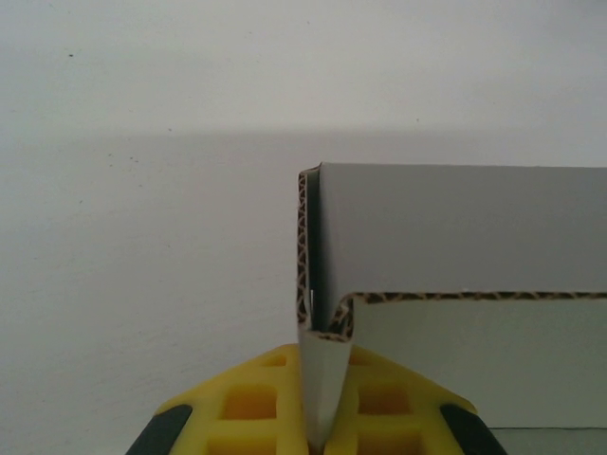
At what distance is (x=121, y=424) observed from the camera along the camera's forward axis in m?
0.142

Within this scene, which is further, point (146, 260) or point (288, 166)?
point (288, 166)

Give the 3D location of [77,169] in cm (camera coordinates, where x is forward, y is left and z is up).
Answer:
(17.5, 10.6, 2.8)

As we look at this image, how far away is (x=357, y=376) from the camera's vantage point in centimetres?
7.3

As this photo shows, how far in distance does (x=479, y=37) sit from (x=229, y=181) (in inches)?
12.74

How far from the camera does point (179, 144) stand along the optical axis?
0.200m

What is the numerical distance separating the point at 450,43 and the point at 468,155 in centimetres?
13.3

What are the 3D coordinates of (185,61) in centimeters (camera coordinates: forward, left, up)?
(22.4, 7.0, 10.1)

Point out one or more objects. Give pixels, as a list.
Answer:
- paper box [455,219]

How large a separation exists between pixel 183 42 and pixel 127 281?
0.154 metres

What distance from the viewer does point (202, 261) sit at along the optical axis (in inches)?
7.04

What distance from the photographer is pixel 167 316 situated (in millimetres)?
163

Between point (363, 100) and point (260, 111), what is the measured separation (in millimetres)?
83

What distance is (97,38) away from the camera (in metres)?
0.208

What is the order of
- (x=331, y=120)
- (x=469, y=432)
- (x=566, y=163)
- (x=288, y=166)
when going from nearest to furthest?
(x=469, y=432)
(x=288, y=166)
(x=331, y=120)
(x=566, y=163)

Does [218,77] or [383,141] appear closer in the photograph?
[218,77]

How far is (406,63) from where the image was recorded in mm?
307

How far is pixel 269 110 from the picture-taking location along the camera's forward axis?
0.233 meters
